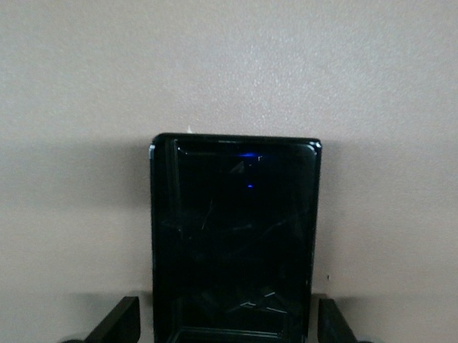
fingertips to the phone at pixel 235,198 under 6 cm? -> no
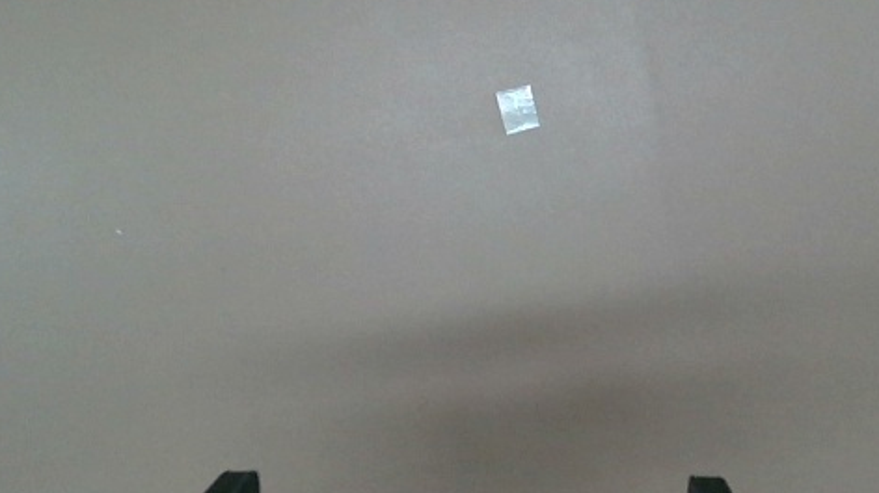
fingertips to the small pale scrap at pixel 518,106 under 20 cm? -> no
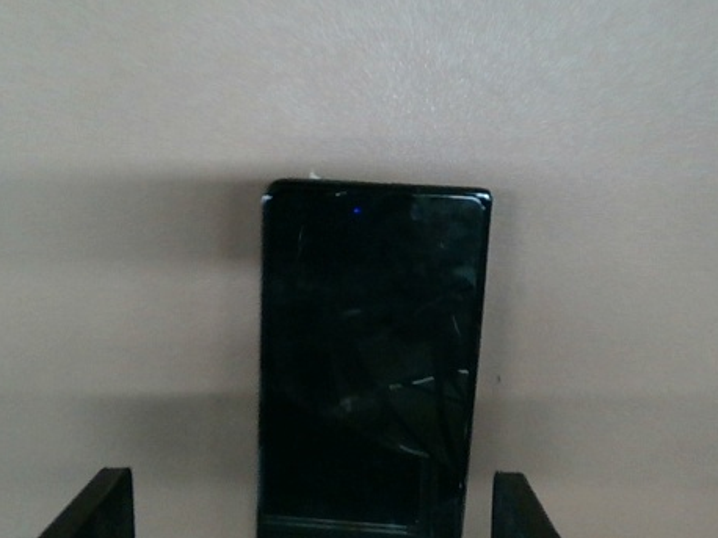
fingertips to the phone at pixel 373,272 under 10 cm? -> yes
